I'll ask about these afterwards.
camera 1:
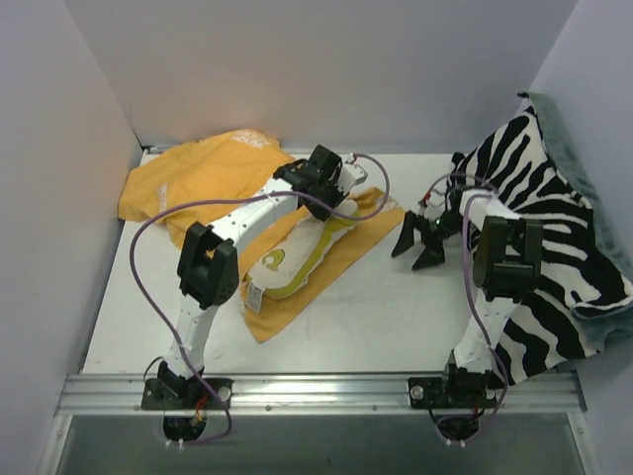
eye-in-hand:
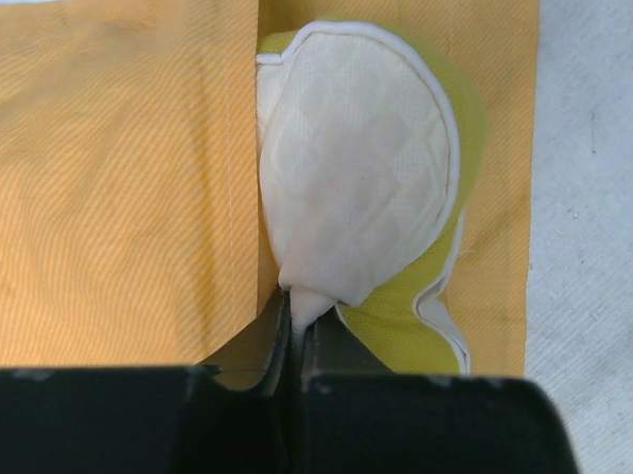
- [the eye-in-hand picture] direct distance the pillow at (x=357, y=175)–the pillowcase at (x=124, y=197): 8.2 cm.
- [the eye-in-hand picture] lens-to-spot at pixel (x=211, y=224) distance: 14.8 cm.
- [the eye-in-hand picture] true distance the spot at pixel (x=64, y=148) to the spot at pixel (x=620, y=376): 32.1 cm.
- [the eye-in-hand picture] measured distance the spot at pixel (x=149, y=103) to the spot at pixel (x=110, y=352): 9.6 cm.
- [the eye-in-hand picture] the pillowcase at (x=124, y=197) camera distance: 14.8 cm.
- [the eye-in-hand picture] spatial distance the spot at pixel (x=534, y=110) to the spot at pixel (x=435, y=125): 12.1 cm.
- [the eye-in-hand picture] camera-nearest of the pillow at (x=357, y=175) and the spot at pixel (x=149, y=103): The pillow at (x=357, y=175).
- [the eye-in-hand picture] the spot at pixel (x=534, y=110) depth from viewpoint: 21.8 cm.
